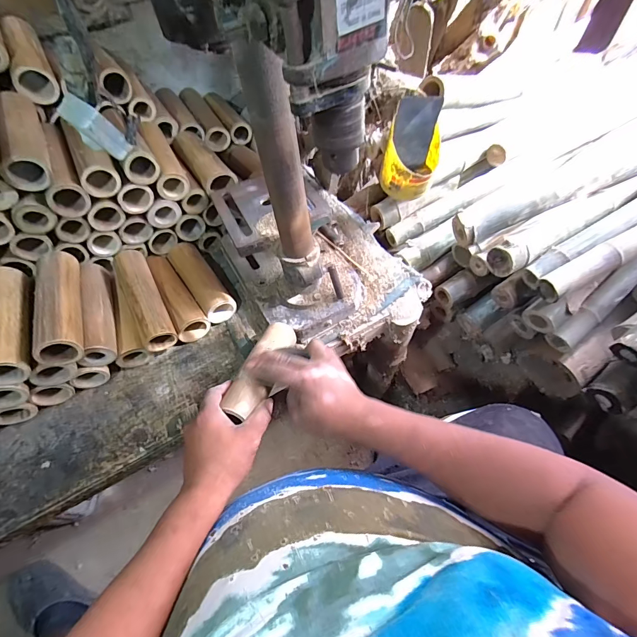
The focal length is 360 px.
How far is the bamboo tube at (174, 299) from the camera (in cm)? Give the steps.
Edge pixels: (162, 255), (197, 340)
Actual size ≈ 16.2 cm
Size in the image = √((197 − 162)² + (340 − 255)²) = 92 px
Distance from the camera = focal length × actual size / size in the image = 360 × 16.2 / 92 = 63.4 cm
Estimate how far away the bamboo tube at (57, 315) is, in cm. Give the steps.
Edge pixels: (57, 251), (57, 365)
Actual size ≈ 16.5 cm
Size in the image = 365 − 251 = 114 px
Distance from the camera = focal length × actual size / size in the image = 360 × 16.5 / 114 = 52.1 cm
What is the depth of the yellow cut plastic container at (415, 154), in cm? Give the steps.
Edge pixels: (425, 95), (401, 201)
Actual size ≈ 17.7 cm
Size in the image = √((425 − 401)² + (201 − 95)²) = 109 px
Distance from the camera = focal length × actual size / size in the image = 360 × 17.7 / 109 = 58.5 cm
